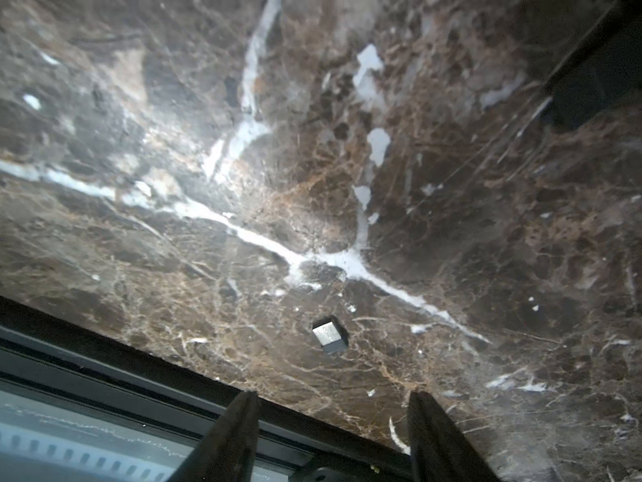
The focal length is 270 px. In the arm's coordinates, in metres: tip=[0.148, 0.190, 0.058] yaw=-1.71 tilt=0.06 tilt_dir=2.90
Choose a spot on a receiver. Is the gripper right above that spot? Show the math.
Receiver: at (328, 334)
Spot straight below the gripper: (333, 299)
Gap right in the picture: about -0.002 m
Gap up in the picture: about -0.019 m
Picture right, in the arm's axes = (cos(yaw), sin(yaw)) = (cos(-1.71), sin(-1.71)) = (-0.139, -0.990)
Picture up, in the arm's axes = (-sin(yaw), cos(yaw)) = (0.990, -0.139)
Move = gap right * picture right + gap up * picture up = -0.002 * (-0.139, -0.990) + (-0.019) * (0.990, -0.139) = (-0.019, 0.005) m
Goal = tip + move = (0.148, 0.190) + (-0.019, 0.005) = (0.129, 0.195) m
Length of the move = sqrt((-0.019)^2 + 0.005^2) = 0.01965 m
Lined up (within 0.02 m)? 0.01965 < 0.02, so yes
